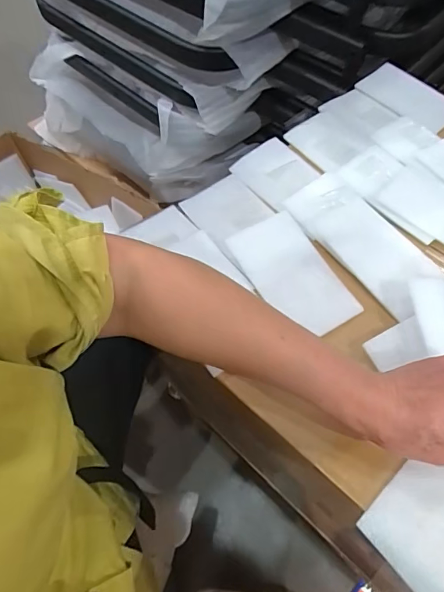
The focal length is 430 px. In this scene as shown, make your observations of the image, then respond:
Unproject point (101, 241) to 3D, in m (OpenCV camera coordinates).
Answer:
(-0.068, -0.033, 0.265)

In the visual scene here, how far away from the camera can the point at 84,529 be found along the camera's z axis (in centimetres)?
33.2

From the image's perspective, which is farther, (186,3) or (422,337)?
(186,3)

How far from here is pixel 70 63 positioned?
99.7 cm

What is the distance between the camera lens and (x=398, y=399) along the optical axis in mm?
270

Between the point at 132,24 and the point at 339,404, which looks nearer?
the point at 339,404

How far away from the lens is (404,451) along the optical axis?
0.269 metres

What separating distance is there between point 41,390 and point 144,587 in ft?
0.859

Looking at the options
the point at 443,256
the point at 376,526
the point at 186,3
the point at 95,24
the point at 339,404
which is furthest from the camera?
the point at 95,24

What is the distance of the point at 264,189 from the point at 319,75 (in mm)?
379

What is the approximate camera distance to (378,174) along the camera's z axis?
19.02 inches

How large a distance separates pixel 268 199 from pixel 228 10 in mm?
331

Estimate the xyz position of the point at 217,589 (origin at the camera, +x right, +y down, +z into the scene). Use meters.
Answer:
(0.001, 0.472, 0.726)

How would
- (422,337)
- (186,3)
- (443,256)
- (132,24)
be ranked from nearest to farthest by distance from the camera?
(422,337)
(443,256)
(186,3)
(132,24)

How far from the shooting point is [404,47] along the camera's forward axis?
0.648 m

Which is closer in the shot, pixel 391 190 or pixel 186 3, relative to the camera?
pixel 391 190

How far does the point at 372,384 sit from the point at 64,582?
0.229m

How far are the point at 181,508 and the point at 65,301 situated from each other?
0.437m

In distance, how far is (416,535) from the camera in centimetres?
30.3

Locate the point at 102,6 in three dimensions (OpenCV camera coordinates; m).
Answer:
(-0.208, -0.527, 0.793)

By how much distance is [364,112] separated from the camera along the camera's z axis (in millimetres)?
560

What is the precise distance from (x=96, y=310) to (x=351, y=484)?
0.235 meters

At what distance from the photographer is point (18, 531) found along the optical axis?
0.730 feet
